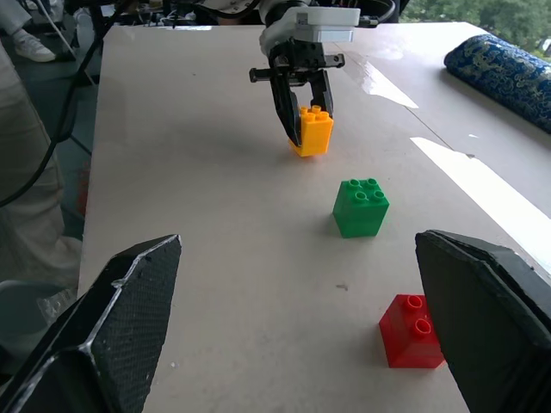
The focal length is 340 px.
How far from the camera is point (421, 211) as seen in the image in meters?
0.312

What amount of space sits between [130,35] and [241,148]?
374 mm

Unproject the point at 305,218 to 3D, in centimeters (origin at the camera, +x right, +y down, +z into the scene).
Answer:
(3.0, 1.1, 29.2)

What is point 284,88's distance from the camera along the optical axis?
327 mm

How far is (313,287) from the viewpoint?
24.3 cm

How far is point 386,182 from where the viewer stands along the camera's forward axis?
1.106 ft

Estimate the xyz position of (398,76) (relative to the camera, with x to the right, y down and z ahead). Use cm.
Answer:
(20.6, -21.1, 54.2)

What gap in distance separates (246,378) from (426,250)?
146 millimetres

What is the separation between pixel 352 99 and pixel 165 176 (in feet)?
0.937

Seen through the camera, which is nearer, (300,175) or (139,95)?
(300,175)

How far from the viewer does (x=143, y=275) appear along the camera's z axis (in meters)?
0.076

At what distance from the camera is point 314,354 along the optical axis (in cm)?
20.8

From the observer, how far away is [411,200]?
0.322 m

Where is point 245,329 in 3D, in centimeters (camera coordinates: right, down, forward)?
(-1.6, 7.9, 21.6)

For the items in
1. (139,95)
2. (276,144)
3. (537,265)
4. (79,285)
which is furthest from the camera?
(139,95)

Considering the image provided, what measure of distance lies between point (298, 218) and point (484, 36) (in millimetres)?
502

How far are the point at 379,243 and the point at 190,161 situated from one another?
0.192m

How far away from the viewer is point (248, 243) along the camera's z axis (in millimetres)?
267

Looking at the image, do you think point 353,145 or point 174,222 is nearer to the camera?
point 174,222

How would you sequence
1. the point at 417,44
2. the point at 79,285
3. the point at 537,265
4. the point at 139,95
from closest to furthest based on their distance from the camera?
the point at 79,285 → the point at 537,265 → the point at 139,95 → the point at 417,44

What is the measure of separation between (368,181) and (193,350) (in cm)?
17.7

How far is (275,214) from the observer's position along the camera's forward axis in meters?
0.292

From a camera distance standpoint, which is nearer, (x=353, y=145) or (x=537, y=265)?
(x=537, y=265)
